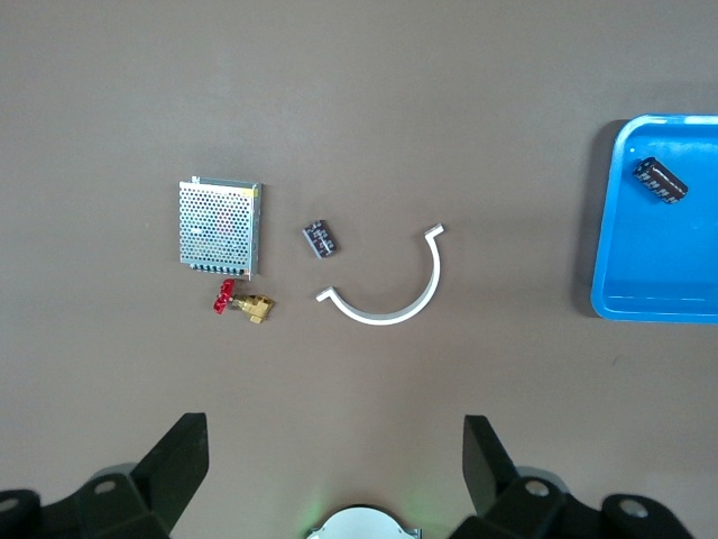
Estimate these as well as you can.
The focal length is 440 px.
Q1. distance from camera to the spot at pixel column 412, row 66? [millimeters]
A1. 551

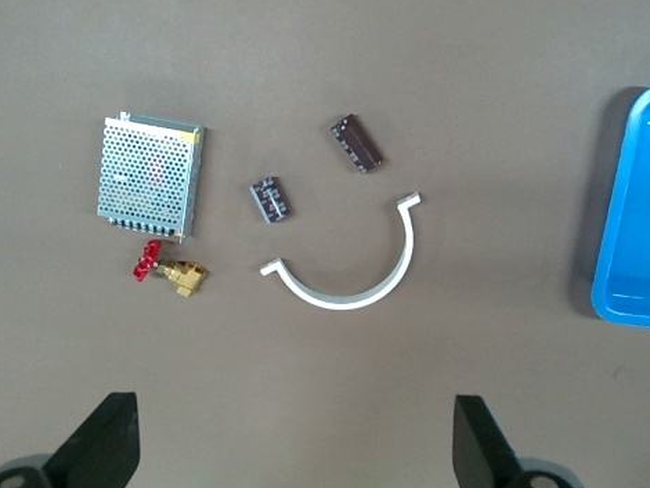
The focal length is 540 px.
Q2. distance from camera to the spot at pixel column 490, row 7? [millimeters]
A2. 554

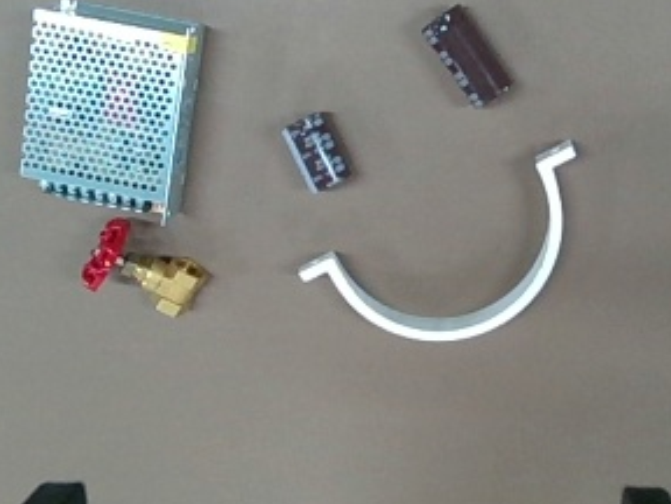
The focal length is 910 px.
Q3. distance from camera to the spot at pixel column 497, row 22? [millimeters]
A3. 568

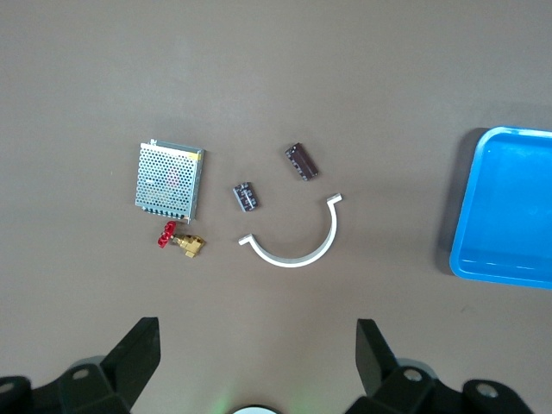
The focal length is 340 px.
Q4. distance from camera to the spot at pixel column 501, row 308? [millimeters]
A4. 626

